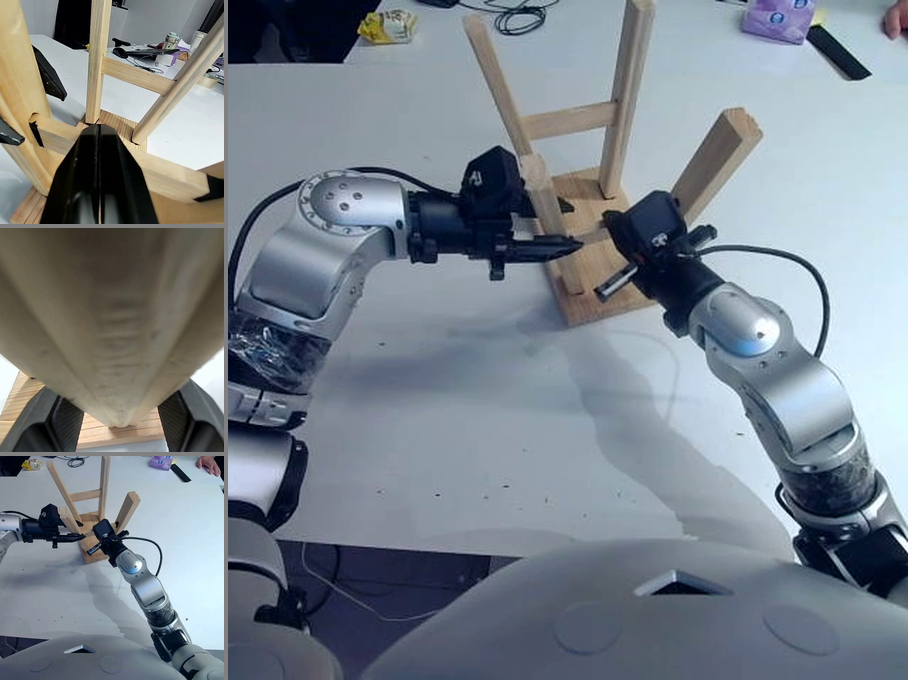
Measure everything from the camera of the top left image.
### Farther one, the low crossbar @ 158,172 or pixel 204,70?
pixel 204,70

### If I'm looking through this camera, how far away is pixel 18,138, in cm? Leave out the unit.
7.9

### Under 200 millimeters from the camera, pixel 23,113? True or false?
true

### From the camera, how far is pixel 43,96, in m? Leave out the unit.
0.110

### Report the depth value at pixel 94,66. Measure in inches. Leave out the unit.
8.1

